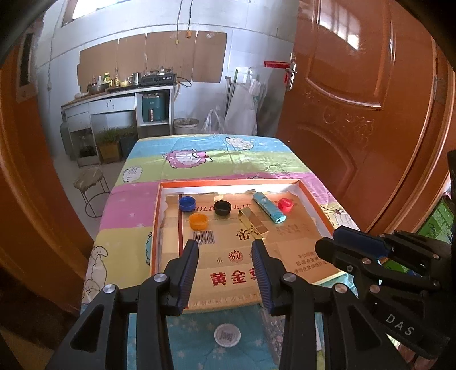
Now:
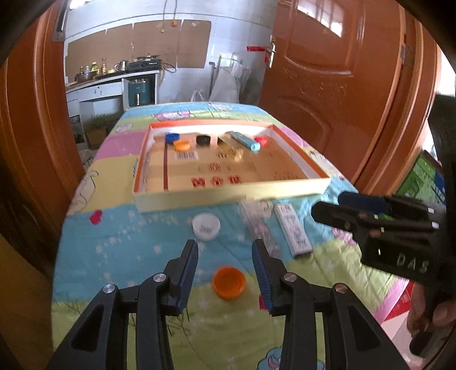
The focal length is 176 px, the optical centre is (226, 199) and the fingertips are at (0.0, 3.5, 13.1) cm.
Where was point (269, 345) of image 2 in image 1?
out of view
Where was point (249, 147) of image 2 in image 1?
[273, 219]
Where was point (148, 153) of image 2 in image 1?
[160, 229]
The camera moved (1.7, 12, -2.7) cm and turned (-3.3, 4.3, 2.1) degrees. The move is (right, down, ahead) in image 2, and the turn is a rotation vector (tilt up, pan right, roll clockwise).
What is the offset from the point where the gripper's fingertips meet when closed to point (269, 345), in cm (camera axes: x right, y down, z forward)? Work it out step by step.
Same point in image 1: out of view, so can't triangulate
Depth by eye: about 11.4 cm
Right of the camera: about 3.9 cm
Down from the camera: about 13.3 cm
Offset = (right, down, depth) - fingertips = (3.9, 13.3, 11.4) - (0.0, 3.5, 13.1) = (3.9, 9.8, -1.7) cm
Would closing now pinch that exact spot? no
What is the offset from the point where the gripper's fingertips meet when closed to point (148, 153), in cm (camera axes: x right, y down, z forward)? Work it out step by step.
Same point in image 1: (160, 229)
Lens distortion: too large to triangulate
Depth by eye: about 28.0 cm
Right of the camera: about -13.8 cm
Down from the camera: about -8.0 cm
Offset = (right, down, depth) - fingertips = (-13.8, -8.0, 28.0) - (0.0, 3.5, 13.1) = (-13.8, -11.5, 14.9) cm
Would closing now pinch that exact spot? no
